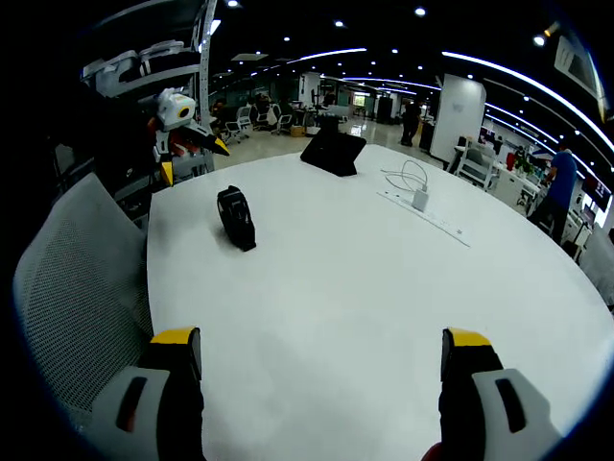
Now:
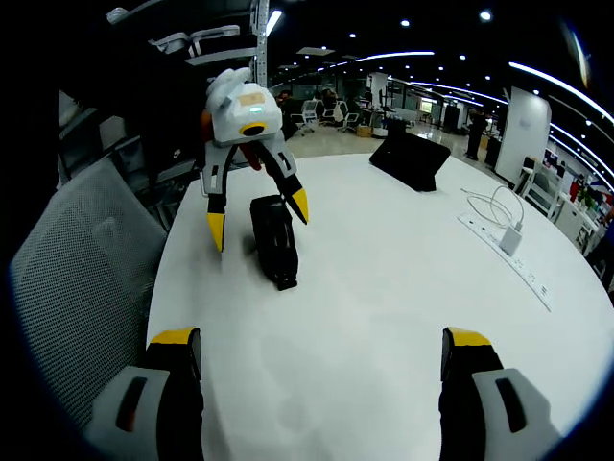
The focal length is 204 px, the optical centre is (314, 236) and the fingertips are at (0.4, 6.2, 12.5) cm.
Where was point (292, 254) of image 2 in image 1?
[250, 226]
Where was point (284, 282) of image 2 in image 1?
[247, 246]
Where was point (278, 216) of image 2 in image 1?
[238, 199]
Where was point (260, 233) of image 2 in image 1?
[226, 218]
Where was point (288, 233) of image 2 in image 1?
[246, 211]
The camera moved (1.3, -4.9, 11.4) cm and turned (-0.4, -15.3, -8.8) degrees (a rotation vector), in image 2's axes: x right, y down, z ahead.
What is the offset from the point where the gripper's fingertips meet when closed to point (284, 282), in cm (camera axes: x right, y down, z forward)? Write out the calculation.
Same point in image 1: (247, 246)
Lens distortion: small
Corrected for the turn = (247, 246) rotated by (0.4, 15.3, 8.8) degrees = (303, 238)
Shift in y = 238 - 282 = -44 px
Pixels from centre = 238 - 236 = 2 px
Depth = (focal length × move down - pixels from centre × move ahead) / shift = (204 × (-4.9) - 2 × 11.4) / (-44) = (-999.6 - 22.8) / (-44) = -1022.4 / (-44) = 23.2 cm
Right of the camera ≈ -3.5 cm
Down from the camera ≈ 5.5 cm
Offset = (right, down, depth) - fingertips = (-3.5, 5.5, 23.2) - (0.4, 6.2, 12.5) = (-3.9, -0.7, 10.7) cm
Is that point where the fingertips would close? no
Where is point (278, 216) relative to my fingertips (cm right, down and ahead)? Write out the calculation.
Same point in image 1: (238, 199)
Lens distortion: too large to triangulate
Estimated depth ≈ 22.0 cm
Right of the camera = (x - centre x) × depth / focal length = (278 - 314) × 22.0 / 204 = -3.9 cm
Down from the camera = (y - centre y) × depth / focal length = (216 - 236) × 22.0 / 204 = -2.2 cm
Offset = (right, down, depth) - fingertips = (-3.9, -2.2, 22.0) - (0.4, 6.2, 12.5) = (-4.3, -8.4, 9.5) cm
Is that point where the fingertips would close? no
